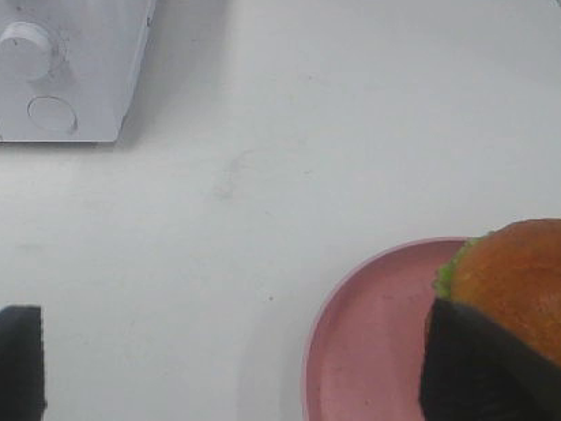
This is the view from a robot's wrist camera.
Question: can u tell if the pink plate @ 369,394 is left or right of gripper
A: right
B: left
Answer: A

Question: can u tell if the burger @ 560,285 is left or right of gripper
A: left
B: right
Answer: B

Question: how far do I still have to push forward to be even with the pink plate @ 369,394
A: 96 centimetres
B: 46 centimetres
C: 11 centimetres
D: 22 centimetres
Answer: D

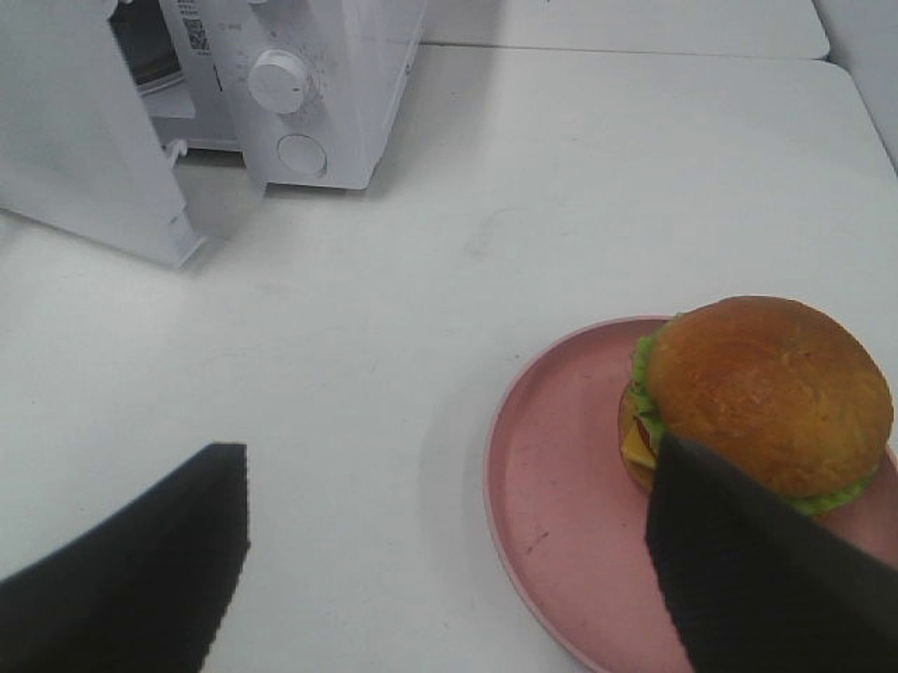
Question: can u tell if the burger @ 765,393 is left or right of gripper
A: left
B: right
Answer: B

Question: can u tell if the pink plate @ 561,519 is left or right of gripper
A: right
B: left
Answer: A

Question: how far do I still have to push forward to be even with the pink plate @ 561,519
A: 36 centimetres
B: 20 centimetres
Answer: B

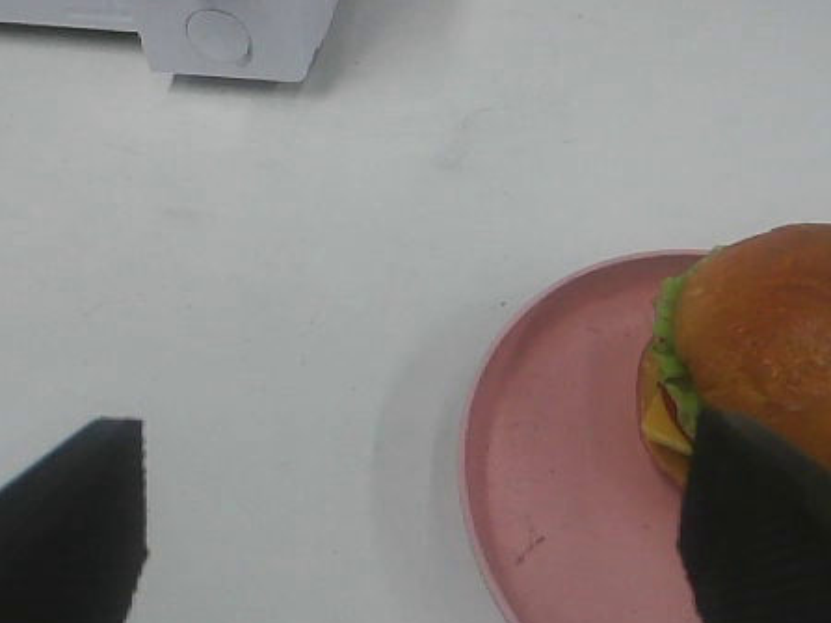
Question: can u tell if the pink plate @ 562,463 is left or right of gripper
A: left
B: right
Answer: B

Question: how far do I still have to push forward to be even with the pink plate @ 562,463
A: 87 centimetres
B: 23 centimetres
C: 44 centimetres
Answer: B

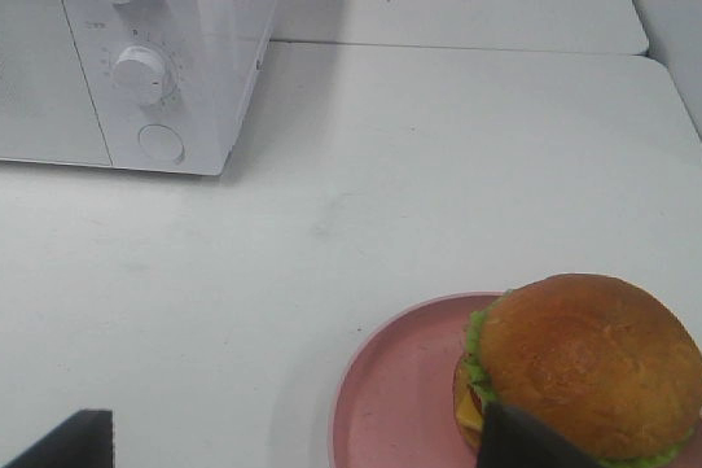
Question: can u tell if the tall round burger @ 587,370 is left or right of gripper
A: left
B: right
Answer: B

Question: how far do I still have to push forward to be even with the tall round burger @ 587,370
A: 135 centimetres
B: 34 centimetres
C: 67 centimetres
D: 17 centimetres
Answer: D

